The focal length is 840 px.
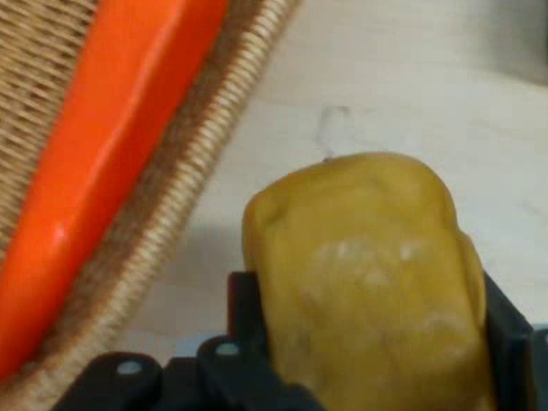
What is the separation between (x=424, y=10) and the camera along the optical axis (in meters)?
0.332

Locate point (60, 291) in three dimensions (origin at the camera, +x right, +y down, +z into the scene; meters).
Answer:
(-0.074, 0.030, 0.291)

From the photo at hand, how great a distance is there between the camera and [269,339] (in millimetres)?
165

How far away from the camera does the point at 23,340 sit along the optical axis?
0.945 feet

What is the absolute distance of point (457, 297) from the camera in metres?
0.167

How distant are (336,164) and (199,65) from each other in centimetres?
13.4

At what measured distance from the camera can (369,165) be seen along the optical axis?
0.618 ft

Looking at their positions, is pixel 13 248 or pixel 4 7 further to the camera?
pixel 4 7

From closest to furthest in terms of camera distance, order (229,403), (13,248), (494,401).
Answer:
(229,403) → (494,401) → (13,248)

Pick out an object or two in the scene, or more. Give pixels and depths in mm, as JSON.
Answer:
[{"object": "potato", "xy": [375, 297], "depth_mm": 167}, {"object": "orange carrot", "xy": [101, 148], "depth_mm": 291}]

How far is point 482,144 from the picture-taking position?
1.041 ft

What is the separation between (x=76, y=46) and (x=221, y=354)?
22.6 cm

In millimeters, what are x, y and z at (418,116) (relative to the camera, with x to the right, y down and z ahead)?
(54, -33, 321)

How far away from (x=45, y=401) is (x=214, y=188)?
0.367ft

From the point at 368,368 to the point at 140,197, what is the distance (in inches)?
6.13

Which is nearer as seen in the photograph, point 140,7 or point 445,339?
point 445,339

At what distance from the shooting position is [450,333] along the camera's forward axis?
164mm

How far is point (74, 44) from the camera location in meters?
0.336
